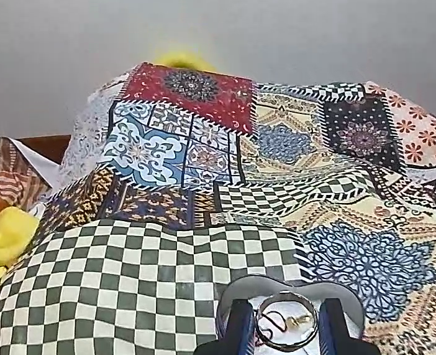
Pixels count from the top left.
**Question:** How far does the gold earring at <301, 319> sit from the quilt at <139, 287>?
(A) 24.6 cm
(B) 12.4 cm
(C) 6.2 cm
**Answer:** B

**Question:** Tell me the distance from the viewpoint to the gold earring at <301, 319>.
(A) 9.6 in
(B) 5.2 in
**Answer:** A

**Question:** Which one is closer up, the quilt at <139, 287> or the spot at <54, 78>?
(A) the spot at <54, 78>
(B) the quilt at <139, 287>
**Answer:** B

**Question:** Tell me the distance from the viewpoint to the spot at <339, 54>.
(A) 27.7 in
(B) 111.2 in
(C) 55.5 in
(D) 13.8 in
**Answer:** C

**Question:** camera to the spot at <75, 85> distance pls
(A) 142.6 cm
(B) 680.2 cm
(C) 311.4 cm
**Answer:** A

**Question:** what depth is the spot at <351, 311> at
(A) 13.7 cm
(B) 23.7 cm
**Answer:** B

